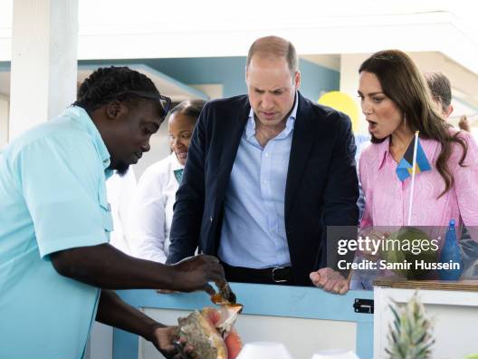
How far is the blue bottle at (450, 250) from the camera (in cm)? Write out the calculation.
Endpoints: (450, 219), (450, 280)
True size ~ 19.1 cm
Apparent size = 280 - 219 = 61 px
Focal length ~ 790 px
Distance = focal length * true size / apparent size = 790 * 19.1 / 61 = 247.4 cm
